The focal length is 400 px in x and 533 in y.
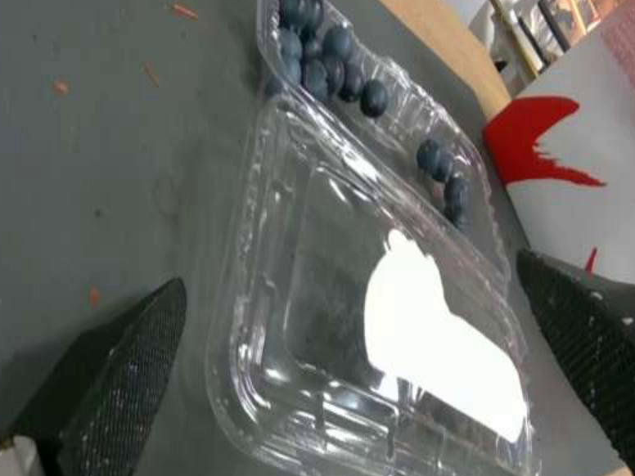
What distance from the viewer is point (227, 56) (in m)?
0.209

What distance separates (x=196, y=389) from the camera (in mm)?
125

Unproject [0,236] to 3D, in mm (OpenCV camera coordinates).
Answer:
(-86, 0, 107)

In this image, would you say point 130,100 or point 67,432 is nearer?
point 67,432

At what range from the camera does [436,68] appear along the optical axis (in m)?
0.488

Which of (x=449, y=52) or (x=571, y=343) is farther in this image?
(x=449, y=52)

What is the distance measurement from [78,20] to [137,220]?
69 mm

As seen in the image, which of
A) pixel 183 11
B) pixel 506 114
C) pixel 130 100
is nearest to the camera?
pixel 130 100

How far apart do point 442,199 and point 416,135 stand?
0.040 m

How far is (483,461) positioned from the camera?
0.626 feet

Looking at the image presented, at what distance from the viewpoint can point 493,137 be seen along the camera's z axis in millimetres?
486

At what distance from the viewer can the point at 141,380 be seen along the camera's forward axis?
0.091 metres

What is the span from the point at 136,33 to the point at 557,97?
0.435 metres

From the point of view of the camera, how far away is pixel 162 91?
0.169m

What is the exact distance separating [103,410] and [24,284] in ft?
0.169

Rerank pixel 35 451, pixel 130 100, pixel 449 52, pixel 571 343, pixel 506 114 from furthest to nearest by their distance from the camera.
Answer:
pixel 449 52, pixel 506 114, pixel 130 100, pixel 571 343, pixel 35 451

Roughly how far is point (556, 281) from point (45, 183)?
0.146m

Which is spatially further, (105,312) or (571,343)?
(105,312)

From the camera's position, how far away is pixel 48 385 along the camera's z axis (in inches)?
3.05

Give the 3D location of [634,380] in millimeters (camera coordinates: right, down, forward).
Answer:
(61, 21, 76)

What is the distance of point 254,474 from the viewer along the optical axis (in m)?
0.125

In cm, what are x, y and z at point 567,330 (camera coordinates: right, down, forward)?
(6.1, 1.7, 9.7)

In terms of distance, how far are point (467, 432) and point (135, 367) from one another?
0.522ft
